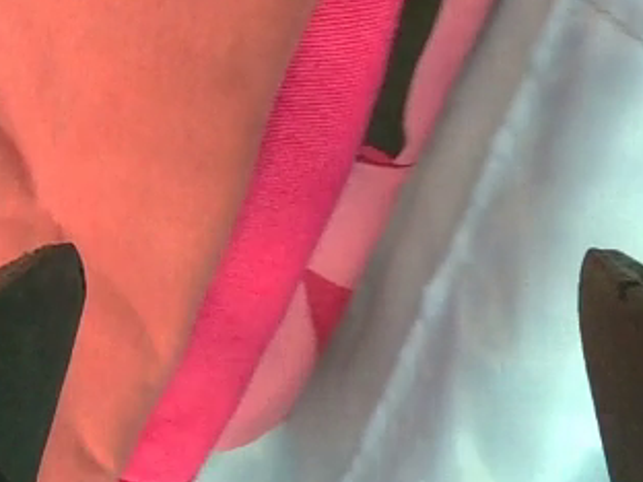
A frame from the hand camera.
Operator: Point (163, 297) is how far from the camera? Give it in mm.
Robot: 236 mm
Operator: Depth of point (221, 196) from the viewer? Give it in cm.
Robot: 22.8 cm
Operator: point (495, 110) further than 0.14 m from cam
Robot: yes
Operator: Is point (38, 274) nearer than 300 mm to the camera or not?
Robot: yes
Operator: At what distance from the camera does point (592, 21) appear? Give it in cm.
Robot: 21.6 cm
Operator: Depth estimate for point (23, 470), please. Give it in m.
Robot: 0.130 m
